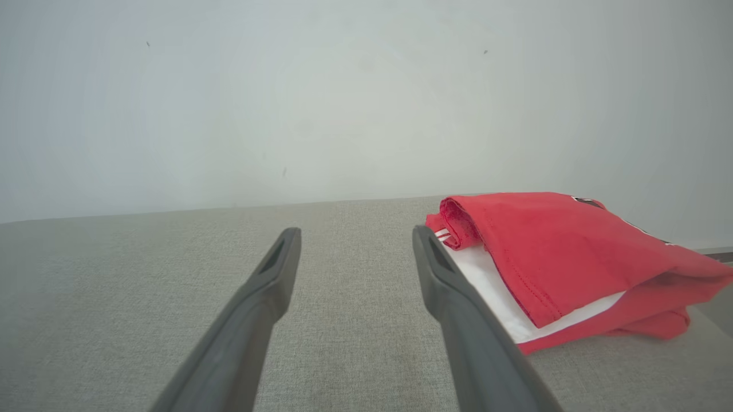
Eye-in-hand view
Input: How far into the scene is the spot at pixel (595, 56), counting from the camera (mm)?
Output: That's 494 mm.
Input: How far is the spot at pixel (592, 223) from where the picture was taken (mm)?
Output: Somewhere near 230 mm.
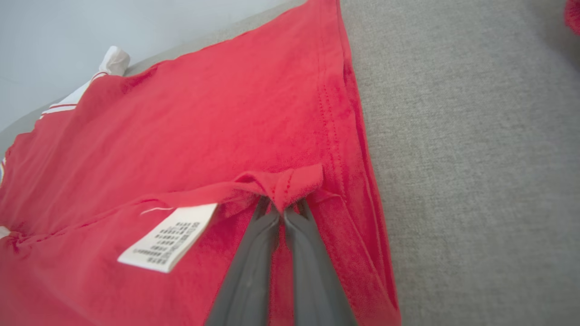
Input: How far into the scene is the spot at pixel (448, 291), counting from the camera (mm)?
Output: That's 87 mm.
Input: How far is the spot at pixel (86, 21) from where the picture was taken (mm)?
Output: Somewhere near 365 mm.
